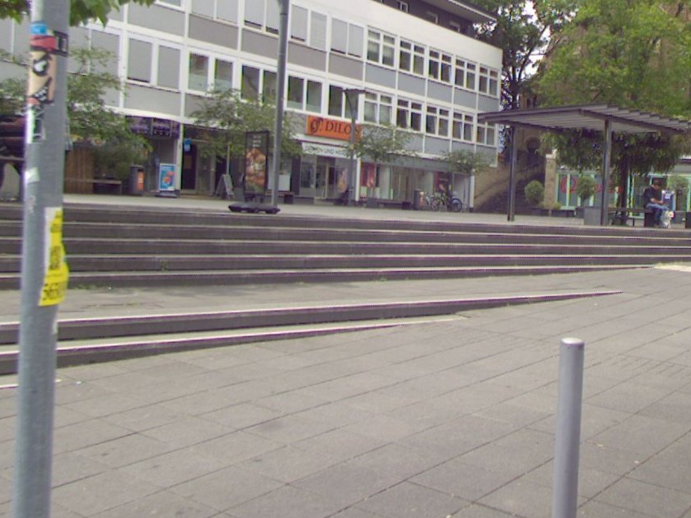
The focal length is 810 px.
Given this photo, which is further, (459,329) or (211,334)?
(459,329)

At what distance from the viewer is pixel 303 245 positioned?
35.4 feet

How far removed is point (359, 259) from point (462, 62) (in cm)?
4533

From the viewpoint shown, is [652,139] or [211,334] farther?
[652,139]

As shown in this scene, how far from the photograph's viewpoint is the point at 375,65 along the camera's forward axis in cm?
4482

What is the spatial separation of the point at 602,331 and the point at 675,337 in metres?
0.71

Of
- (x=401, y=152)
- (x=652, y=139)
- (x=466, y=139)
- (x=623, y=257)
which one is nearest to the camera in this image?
(x=623, y=257)

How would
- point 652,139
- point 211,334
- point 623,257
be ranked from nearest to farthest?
point 211,334 < point 623,257 < point 652,139

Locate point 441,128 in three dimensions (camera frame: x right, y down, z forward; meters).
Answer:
(6.26, -8.08, 51.41)

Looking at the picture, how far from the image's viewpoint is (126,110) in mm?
33342

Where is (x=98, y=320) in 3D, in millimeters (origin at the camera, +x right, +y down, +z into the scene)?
(-1943, 459, 6704)

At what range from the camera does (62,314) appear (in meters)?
6.73

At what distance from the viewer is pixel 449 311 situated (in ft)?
29.5

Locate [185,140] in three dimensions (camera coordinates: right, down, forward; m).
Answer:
(-6.79, -4.91, 35.28)

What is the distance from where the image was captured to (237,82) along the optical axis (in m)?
37.5

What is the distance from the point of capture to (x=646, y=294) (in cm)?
1059

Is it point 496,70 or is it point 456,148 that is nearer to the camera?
point 456,148

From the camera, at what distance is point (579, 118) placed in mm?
19694

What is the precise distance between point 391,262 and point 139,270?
363 cm

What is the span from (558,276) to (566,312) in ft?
10.7

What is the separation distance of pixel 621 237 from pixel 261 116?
63.4ft

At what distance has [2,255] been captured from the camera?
8.32m

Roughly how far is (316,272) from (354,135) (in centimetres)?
2623
